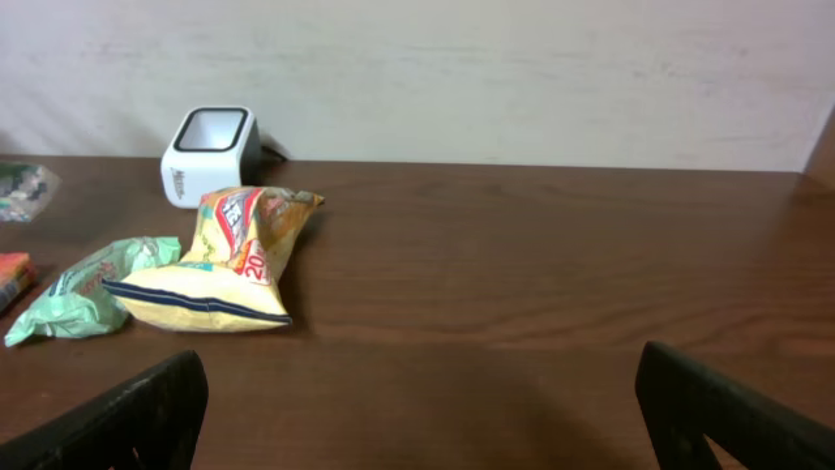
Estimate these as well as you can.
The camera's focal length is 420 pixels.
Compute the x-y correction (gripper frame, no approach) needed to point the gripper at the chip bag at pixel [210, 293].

left by 14.0 cm, down by 8.6 cm

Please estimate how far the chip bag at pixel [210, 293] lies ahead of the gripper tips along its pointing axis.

17.2 cm

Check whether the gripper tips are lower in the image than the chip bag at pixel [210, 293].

yes

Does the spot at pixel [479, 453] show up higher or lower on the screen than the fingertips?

lower

